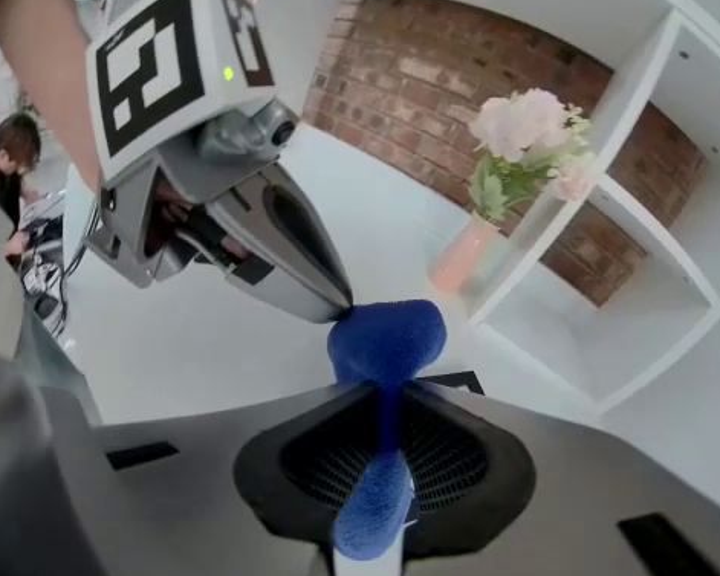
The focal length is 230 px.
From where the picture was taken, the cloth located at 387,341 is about 119 millimeters away.
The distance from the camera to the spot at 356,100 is 548 millimeters.
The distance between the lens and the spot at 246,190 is 107 millimeters.
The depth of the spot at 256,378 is 179 millimeters.
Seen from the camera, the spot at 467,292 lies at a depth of 369 millimeters.
